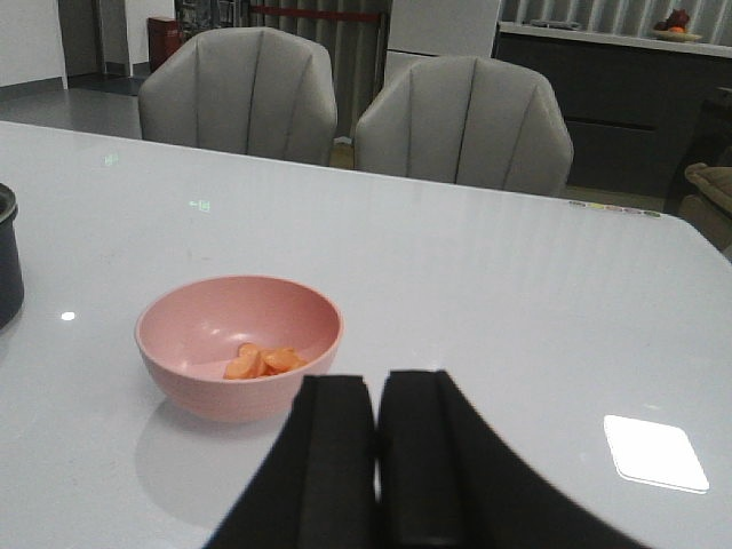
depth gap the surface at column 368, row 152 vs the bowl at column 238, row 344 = 82.1 cm.
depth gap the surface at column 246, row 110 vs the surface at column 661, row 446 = 101.6 cm.
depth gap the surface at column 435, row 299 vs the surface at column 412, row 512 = 47.9 cm.
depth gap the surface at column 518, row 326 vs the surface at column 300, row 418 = 42.8 cm.
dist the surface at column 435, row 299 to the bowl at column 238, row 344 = 21.3 cm.
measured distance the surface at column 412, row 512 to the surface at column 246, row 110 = 142.7 cm.
